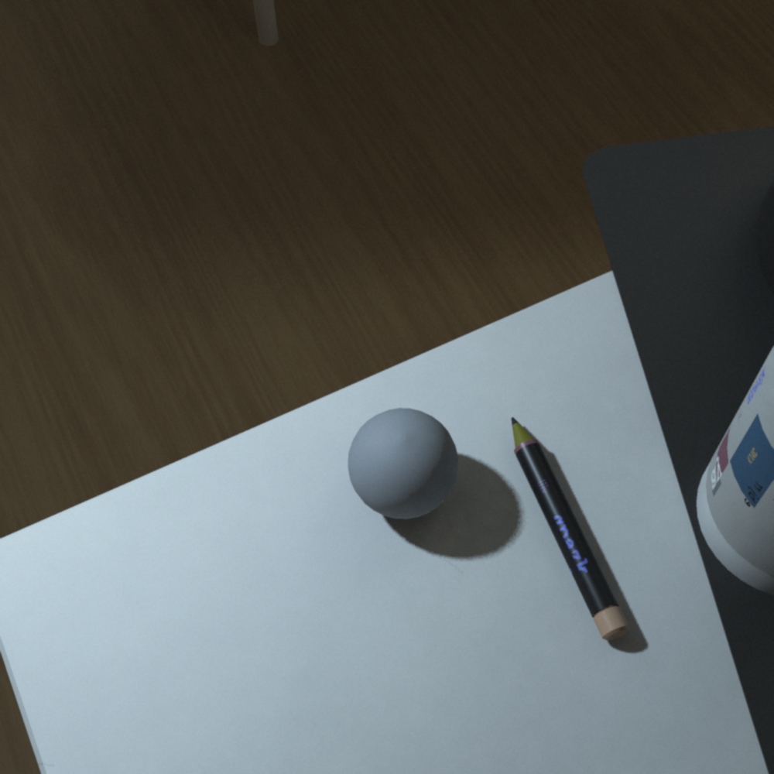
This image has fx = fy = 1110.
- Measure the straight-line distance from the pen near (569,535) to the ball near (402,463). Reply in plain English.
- I get 2.7 in.
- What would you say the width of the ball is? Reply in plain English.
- Best guess: 1.5 in.
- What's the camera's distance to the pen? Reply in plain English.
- It's about 15.5 in away.
